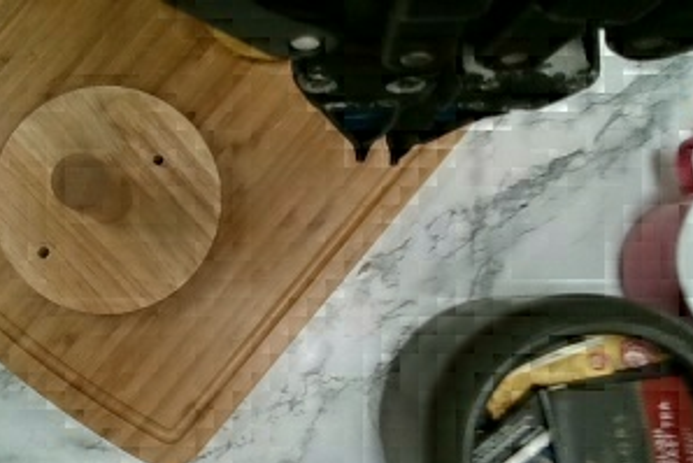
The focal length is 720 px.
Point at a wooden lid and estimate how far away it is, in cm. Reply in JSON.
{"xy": [105, 189], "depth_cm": 38.4}
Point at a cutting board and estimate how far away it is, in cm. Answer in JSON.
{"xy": [149, 368], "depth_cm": 46.2}
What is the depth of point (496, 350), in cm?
34.2
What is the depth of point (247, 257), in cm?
46.7
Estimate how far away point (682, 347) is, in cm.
34.5
